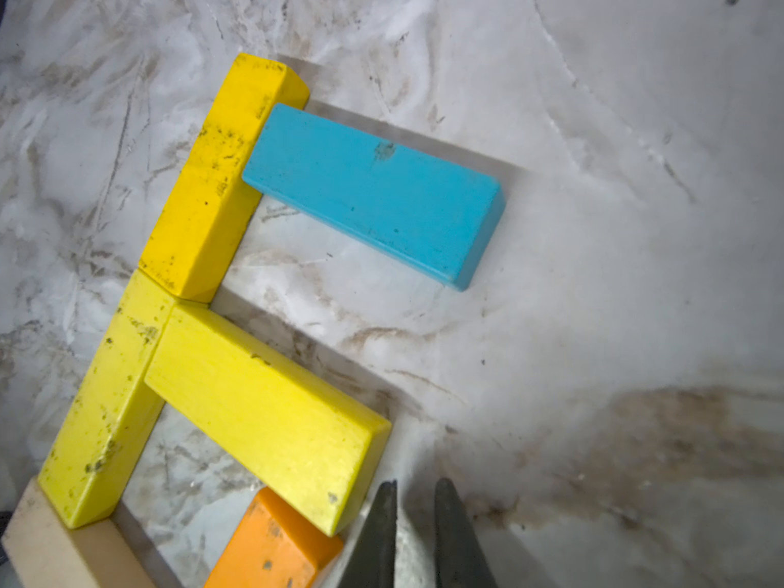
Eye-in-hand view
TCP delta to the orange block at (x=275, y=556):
Left 4.1 centimetres, then down 1.5 centimetres, then back 0.5 centimetres
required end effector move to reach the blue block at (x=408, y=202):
Left 0.3 centimetres, then up 6.8 centimetres, then forward 3.8 centimetres
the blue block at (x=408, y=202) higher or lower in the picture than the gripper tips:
Higher
